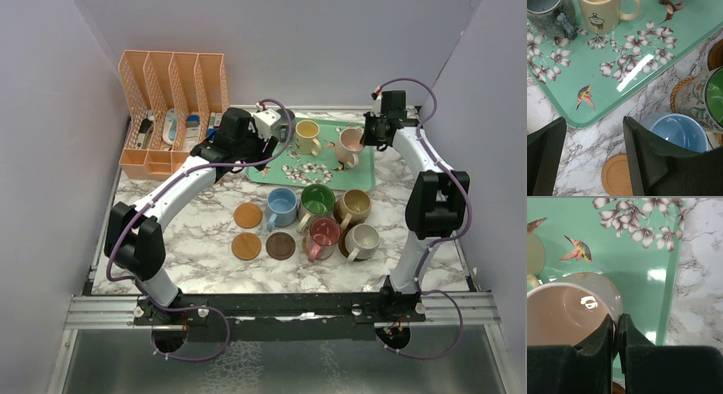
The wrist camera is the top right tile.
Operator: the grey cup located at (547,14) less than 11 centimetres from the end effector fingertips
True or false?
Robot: false
